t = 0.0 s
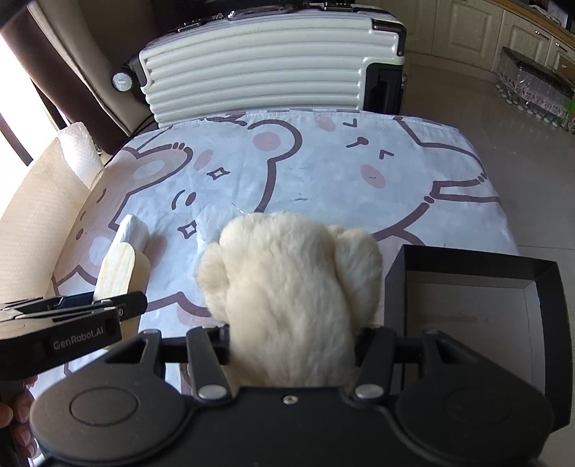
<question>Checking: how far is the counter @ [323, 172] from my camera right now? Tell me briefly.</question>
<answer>Approximately 35.5 centimetres.</answer>
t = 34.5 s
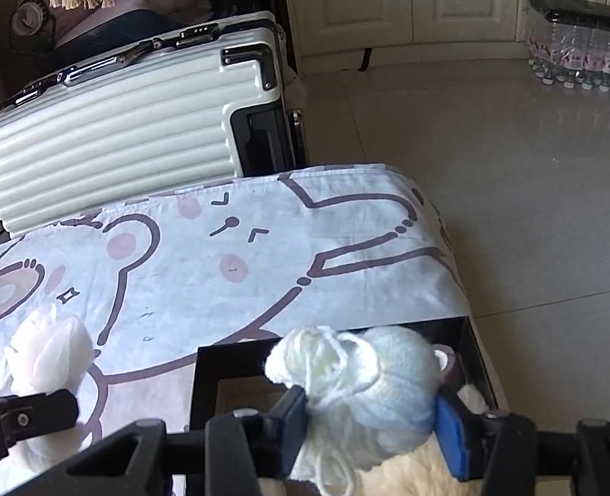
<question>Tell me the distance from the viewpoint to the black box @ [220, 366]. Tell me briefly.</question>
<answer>Around 32.9 centimetres.</answer>
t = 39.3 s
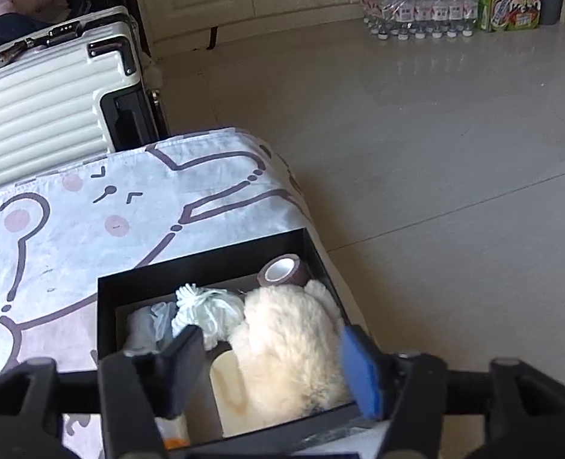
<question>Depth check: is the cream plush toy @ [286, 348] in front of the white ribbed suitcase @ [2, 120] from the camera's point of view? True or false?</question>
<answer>true</answer>
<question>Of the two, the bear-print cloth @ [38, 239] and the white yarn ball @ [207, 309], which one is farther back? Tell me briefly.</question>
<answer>Farther: the bear-print cloth</answer>
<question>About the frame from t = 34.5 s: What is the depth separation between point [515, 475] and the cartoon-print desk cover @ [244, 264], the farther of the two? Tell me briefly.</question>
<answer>The cartoon-print desk cover @ [244, 264] is 41.7 centimetres farther back.</answer>
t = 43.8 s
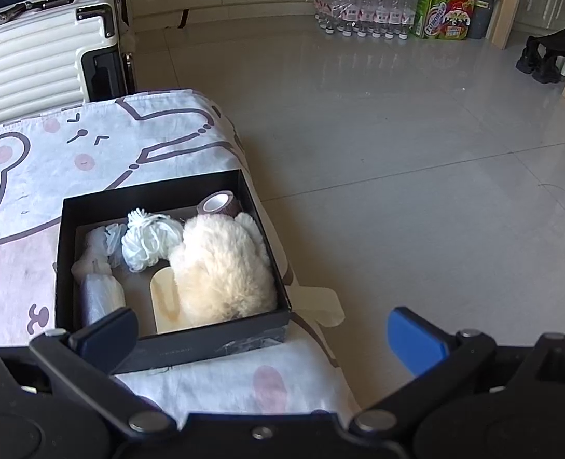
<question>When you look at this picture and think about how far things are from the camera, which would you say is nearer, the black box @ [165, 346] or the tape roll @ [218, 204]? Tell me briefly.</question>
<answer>The black box is closest.</answer>
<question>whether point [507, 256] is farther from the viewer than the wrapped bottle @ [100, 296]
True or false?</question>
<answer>true</answer>
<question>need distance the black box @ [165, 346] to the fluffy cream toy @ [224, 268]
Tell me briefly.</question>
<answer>The distance is about 8.1 centimetres.</answer>
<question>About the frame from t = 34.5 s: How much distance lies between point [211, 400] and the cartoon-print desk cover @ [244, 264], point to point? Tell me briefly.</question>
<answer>Close to 18.9 centimetres.</answer>
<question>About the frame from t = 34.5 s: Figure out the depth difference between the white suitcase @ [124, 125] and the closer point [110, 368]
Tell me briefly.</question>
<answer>About 13.2 centimetres.</answer>
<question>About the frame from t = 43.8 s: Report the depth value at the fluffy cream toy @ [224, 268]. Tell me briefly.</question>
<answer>The depth is 31.6 centimetres.</answer>
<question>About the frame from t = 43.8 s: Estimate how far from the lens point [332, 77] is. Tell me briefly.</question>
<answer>107.7 centimetres, roughly.</answer>
